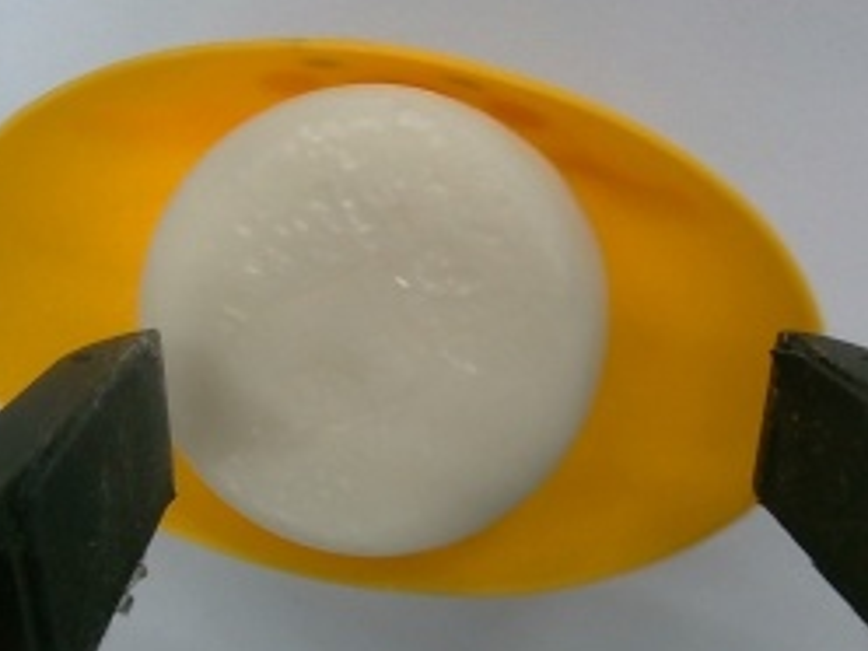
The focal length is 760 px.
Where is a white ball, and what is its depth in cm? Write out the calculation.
Position in the image: (376, 288)
Edges: (374, 85), (374, 554)
Size in the image = 554 − 85 = 469 px
Actual size ≈ 6.0 cm
Distance from the camera = focal length × actual size ÷ size in the image = 760 × 6.0 ÷ 469 = 9.7 cm
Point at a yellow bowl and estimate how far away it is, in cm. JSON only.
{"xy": [68, 183], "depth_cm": 11.6}
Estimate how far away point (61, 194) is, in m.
0.116
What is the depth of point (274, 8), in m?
0.150
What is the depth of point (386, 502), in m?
0.099
